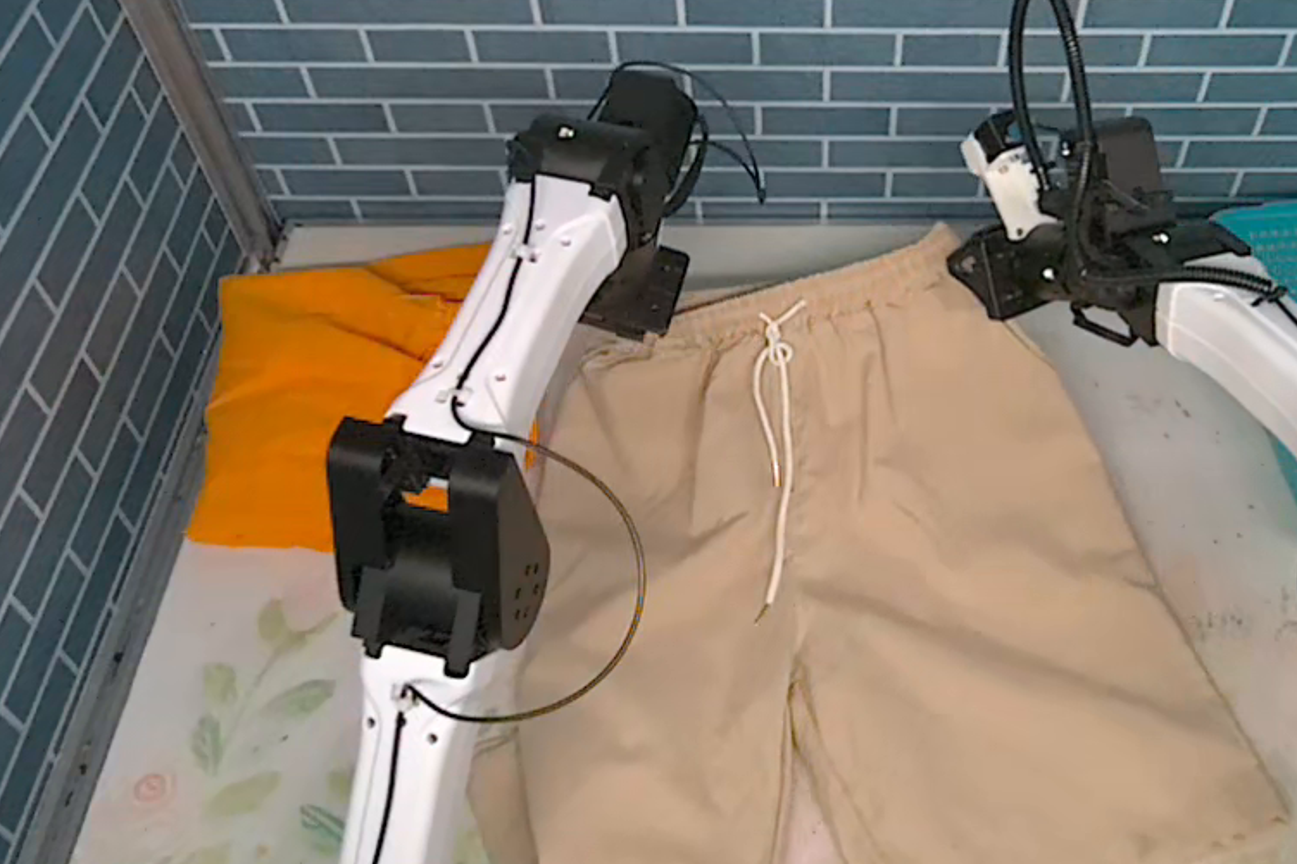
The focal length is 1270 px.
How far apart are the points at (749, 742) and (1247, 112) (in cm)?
72.2
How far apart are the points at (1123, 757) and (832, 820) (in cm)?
21.8
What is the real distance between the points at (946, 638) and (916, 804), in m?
0.129
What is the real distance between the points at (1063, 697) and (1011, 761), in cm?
6.0
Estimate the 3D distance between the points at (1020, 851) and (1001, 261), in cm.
41.2
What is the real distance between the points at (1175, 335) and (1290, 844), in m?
0.373
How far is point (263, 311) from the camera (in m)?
1.119
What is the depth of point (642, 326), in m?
0.911
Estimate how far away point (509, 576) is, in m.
0.644
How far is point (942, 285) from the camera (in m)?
1.048
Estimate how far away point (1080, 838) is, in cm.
86.7
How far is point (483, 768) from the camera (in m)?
0.883
